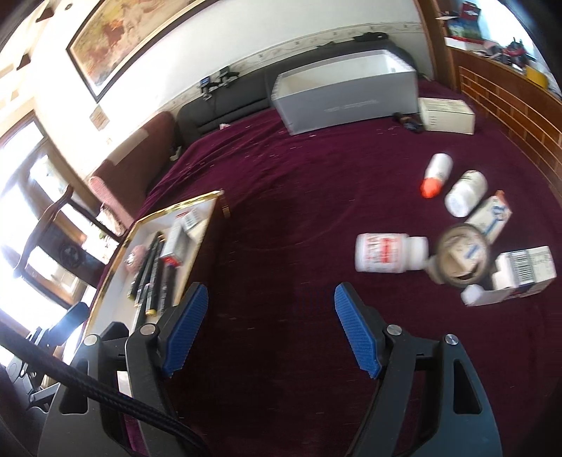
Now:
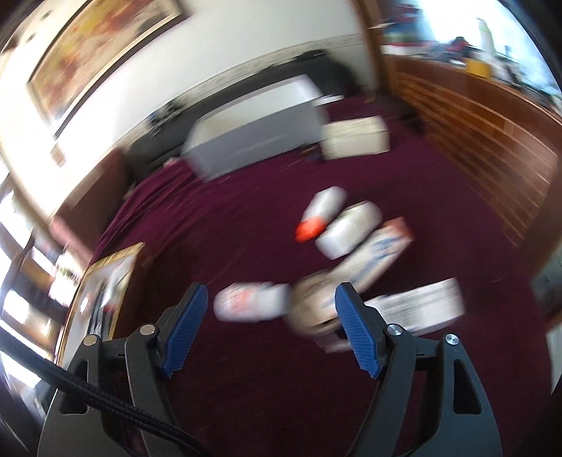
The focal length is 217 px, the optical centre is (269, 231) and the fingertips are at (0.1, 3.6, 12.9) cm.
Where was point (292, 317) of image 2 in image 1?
[433, 269]
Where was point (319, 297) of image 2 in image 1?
[463, 248]
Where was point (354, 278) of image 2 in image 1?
[485, 233]
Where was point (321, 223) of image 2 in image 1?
[441, 183]
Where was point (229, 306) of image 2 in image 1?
[369, 255]
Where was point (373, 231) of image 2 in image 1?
[484, 198]
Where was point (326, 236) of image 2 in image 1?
[450, 194]
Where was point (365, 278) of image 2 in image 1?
[490, 236]
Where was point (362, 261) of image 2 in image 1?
[486, 221]
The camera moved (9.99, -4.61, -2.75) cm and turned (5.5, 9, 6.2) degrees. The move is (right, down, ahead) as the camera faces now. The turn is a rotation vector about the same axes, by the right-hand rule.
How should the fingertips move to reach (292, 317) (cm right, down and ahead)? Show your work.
In image 1: (433, 269)
Lens distortion: too large to triangulate
Depth ≈ 18.7 cm
Right of the camera ≈ 2.0 cm
Down from the camera ≈ 7.9 cm
Offset = (right, down, depth) - fingertips = (2.0, 7.9, 18.7) - (0.1, 3.6, 12.9) = (1.9, 4.3, 5.8) cm
Would closing now pinch that exact spot? no
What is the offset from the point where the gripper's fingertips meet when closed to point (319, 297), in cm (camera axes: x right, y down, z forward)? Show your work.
In image 1: (463, 248)
Lens distortion: too large to triangulate
Depth ≈ 18.8 cm
Right of the camera ≈ 4.6 cm
Down from the camera ≈ 6.1 cm
Offset = (right, down, depth) - fingertips = (4.6, 6.1, 18.8) - (0.1, 3.6, 12.9) = (4.5, 2.5, 5.9) cm
Would closing now pinch that exact spot? no
